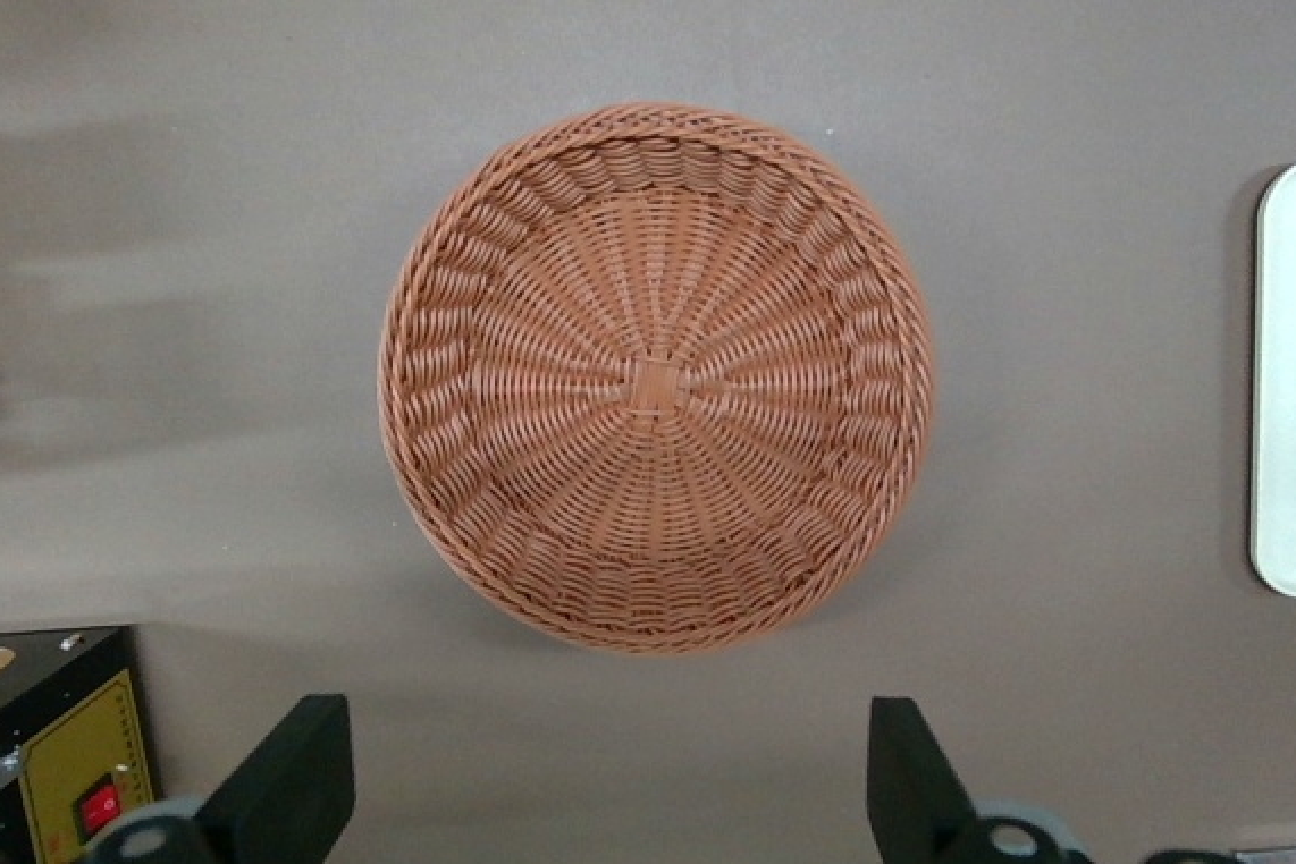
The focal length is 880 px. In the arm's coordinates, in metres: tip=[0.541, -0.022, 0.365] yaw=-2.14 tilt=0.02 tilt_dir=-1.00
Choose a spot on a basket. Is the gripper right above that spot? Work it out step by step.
Basket: pixel (657, 377)
Spot straight below the gripper: (652, 431)
Gap right in the image ≈ 0.003 m
Gap up in the image ≈ 0.032 m
Image right, in the arm's axes = (cos(yaw), sin(yaw)) = (cos(-2.14), sin(-2.14)) = (-0.539, -0.842)
Image up, in the arm's axes = (-sin(yaw), cos(yaw)) = (0.842, -0.539)
Move = gap right × image right + gap up × image up = 0.003 × (-0.539, -0.842) + 0.032 × (0.842, -0.539) = (0.025, -0.020) m
Goal = tip + move = (0.541, -0.022) + (0.025, -0.020) = (0.566, -0.042) m
Distance to move = √(0.025² + (-0.020)²) = 0.032 m
Lined up (within 0.02 m)? 0.032 ≥ 0.02, so no
